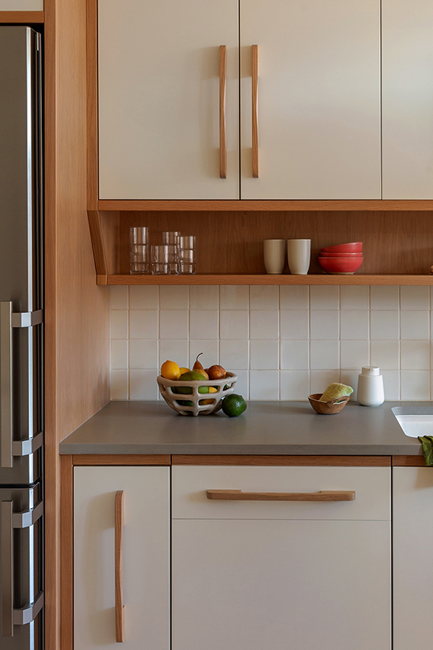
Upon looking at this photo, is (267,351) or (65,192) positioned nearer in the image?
(65,192)

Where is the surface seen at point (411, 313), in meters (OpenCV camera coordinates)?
(0.67, -0.04, 2.76)

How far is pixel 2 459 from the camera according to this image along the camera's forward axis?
84.5 inches

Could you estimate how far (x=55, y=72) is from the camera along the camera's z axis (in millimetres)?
2143

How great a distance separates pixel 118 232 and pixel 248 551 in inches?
45.3

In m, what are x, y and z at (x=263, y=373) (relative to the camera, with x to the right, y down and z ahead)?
(0.16, 0.16, 2.82)

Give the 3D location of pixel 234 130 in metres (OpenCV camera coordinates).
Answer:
(0.05, -0.59, 2.45)

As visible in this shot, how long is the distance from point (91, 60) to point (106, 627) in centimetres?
161

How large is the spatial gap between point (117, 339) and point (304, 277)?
70 cm

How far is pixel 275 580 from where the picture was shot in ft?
7.47

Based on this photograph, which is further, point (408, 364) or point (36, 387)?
point (408, 364)

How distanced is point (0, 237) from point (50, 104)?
1.22 ft

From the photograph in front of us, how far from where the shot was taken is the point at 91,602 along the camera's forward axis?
7.61 ft

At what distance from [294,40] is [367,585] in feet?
5.17

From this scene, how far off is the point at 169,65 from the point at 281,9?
1.25 feet

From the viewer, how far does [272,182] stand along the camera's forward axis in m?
2.46

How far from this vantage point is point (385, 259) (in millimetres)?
2758

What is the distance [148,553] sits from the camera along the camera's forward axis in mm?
2306

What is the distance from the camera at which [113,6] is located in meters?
2.43

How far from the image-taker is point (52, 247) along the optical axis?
2.17 m
